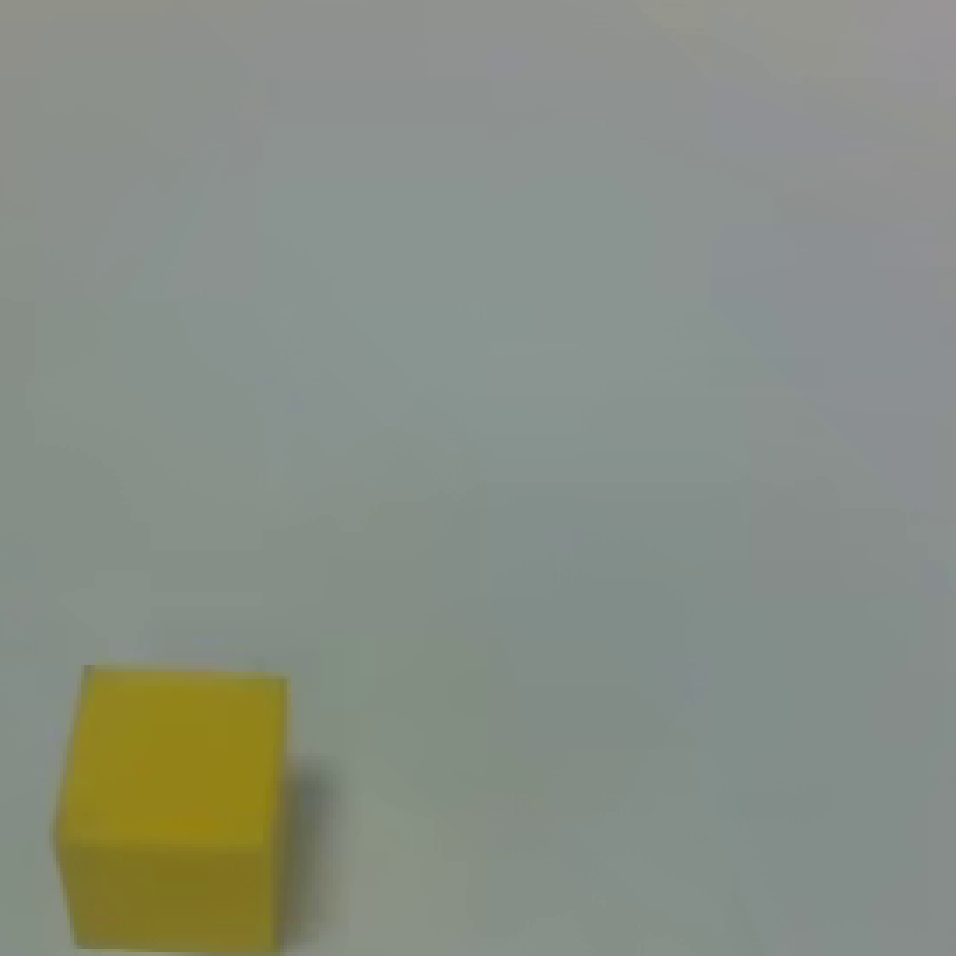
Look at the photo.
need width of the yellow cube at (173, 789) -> 0.040 m
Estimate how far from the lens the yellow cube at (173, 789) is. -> 0.385 m
